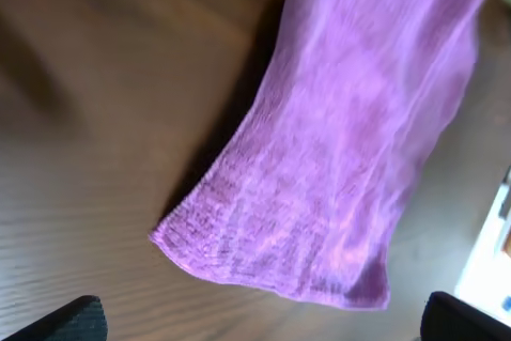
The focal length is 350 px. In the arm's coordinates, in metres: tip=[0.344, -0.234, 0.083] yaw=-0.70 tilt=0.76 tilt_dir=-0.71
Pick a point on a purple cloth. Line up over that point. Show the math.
Purple cloth: at (281, 225)
Spot straight below the gripper: (114, 194)
Offset right in the picture ≈ 0.105 m
Offset up in the picture ≈ -0.058 m
Picture right, in the arm's axes = (cos(yaw), sin(yaw)) = (cos(-0.70), sin(-0.70)) = (0.765, -0.644)
Picture up, in the arm's axes = (-sin(yaw), cos(yaw)) = (0.644, 0.765)
Move = offset right × picture right + offset up × picture up = 0.105 × (0.765, -0.644) + (-0.058) × (0.644, 0.765) = (0.043, -0.112) m
New position = tip + move = (0.344, -0.234) + (0.043, -0.112) = (0.387, -0.346) m
Distance to move = √(0.043² + (-0.112)²) = 0.120 m
Already lined up (within 0.02 m)? 0.120 ≥ 0.02, so no
